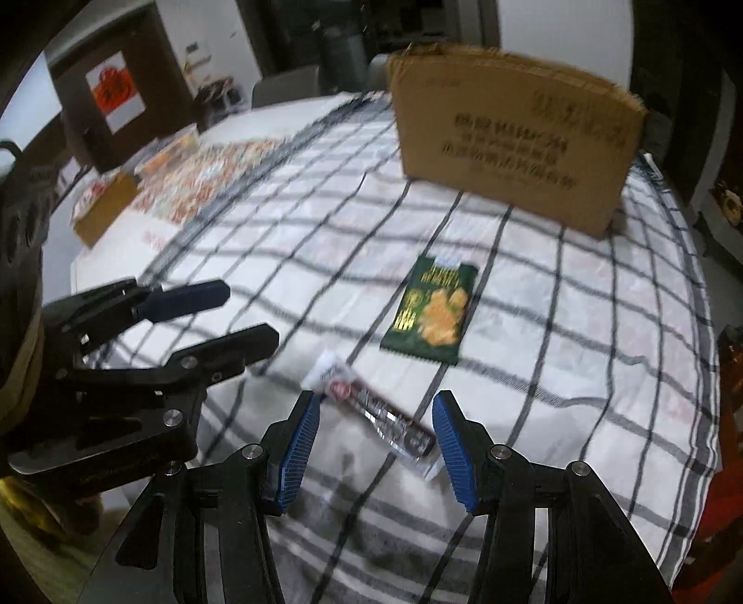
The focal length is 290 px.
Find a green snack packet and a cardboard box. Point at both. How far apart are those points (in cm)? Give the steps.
Green snack packet: at (426, 325), depth ≈ 19.3 cm
Cardboard box: at (543, 137), depth ≈ 17.3 cm
Offset in the image plane ≈ 18.9 cm
Depth offset = 19.3 - 17.3 = 2.0 cm
Distance = sqrt(offset in the image plane^2 + depth offset^2) = sqrt(18.9^2 + 2.0^2) = 19.0 cm
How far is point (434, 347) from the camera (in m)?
0.187
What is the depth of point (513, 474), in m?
0.064
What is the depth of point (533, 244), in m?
0.228
